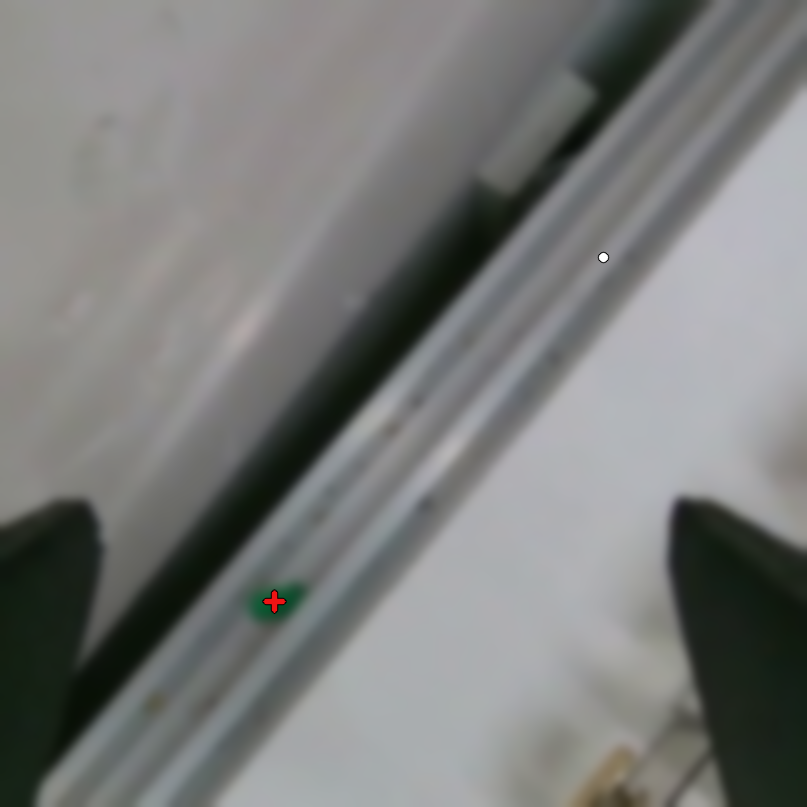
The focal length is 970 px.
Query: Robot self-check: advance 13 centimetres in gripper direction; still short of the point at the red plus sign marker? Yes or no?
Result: no
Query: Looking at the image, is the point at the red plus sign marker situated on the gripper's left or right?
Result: left
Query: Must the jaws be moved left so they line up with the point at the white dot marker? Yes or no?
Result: no
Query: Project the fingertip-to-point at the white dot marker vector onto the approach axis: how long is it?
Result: 22.4 centimetres
